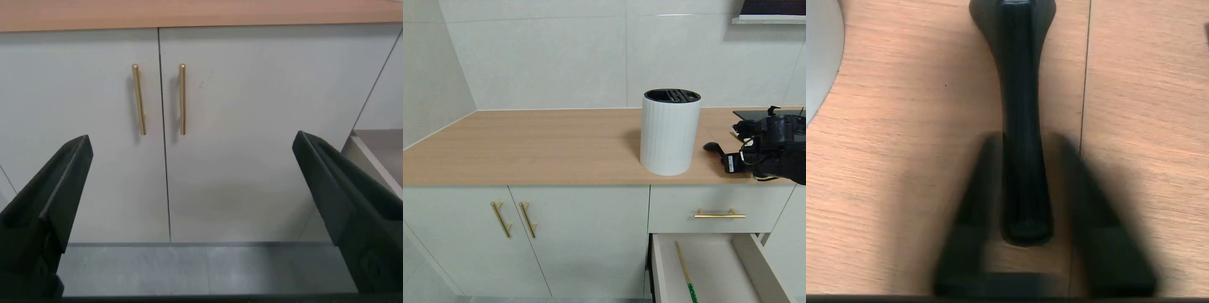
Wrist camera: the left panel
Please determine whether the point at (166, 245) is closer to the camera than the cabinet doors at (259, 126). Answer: no
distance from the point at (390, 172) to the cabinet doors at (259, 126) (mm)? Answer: 414 millimeters or so.
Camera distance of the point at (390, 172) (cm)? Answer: Looks like 76.0 centimeters.
